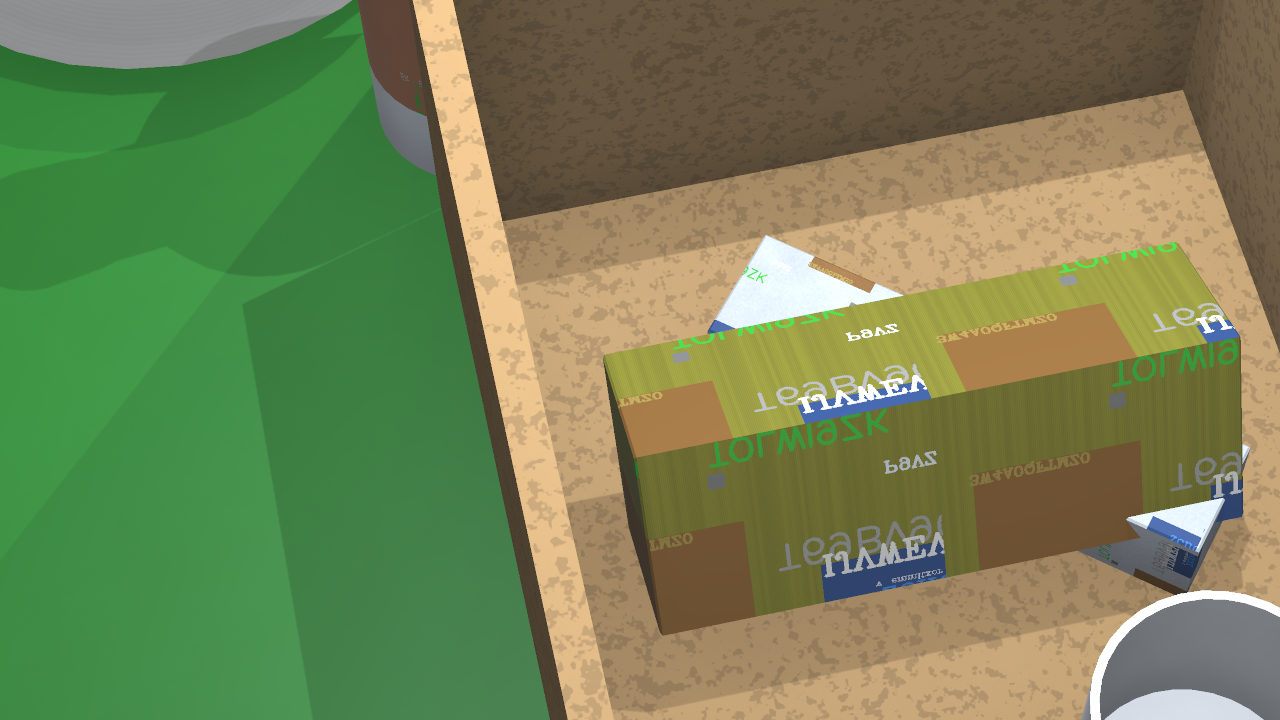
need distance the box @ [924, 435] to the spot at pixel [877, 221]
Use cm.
15.9 cm

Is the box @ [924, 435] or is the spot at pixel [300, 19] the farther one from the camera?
the spot at pixel [300, 19]

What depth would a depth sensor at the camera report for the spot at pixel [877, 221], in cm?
111.8 cm

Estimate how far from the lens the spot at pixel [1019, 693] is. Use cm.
102.3 cm

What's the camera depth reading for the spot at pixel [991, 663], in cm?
102.9 cm

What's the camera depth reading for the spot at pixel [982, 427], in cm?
98.2 cm

